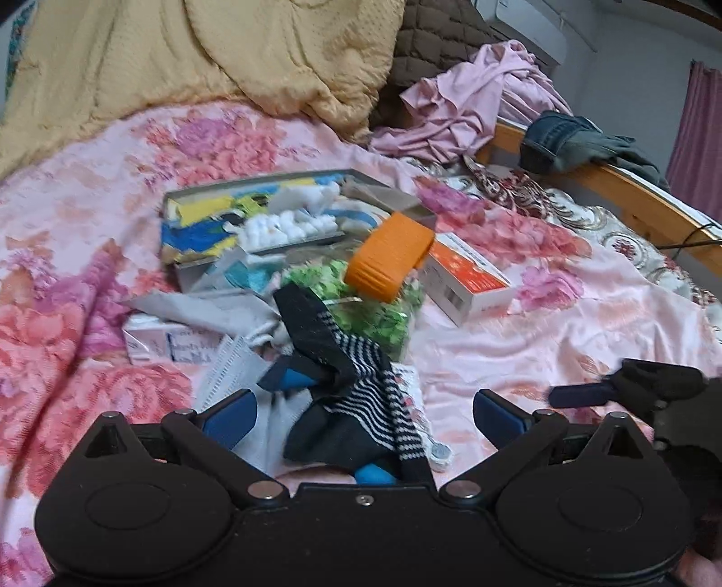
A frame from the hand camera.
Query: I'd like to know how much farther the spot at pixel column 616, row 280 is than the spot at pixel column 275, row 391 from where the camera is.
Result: 203 mm.
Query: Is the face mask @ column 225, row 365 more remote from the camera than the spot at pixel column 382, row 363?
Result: No.
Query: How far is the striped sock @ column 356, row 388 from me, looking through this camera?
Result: 203 mm.
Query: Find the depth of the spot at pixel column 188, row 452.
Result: 71 mm.
